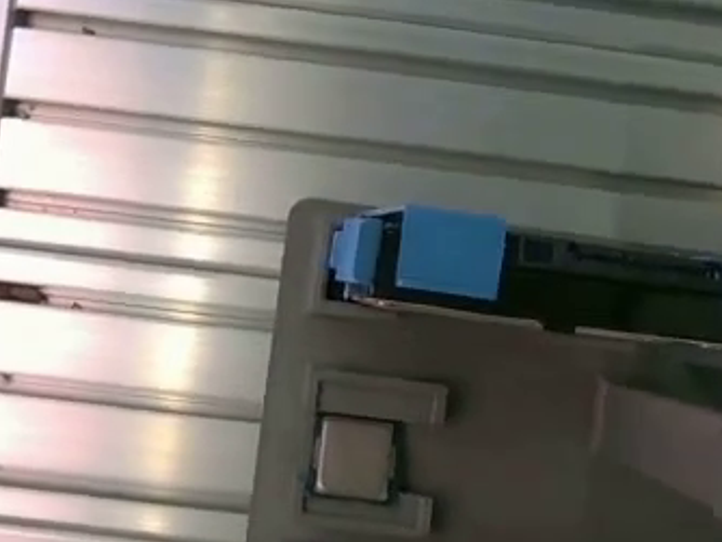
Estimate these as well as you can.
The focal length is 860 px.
What distance separates the surface at (582,219) from the blue caddy located at (420,255)? Give it in cm. No need to be exact. Tell me briefly. It's about 19 centimeters.
how far away is the surface at (295,195) from the surface at (338,245)
Give it in cm. No need to be exact. Tell me briefly. It's about 16 centimeters.
How far away from the viewer does the blue caddy located at (420,255) sit? Give it in cm. No need to be exact. Tell me briefly. 22 centimeters from the camera.
Guess how far the surface at (480,454) is from the lens. Give it in cm. No need to be exact. Tell me briefly. The camera is 37 centimeters from the surface at (480,454).
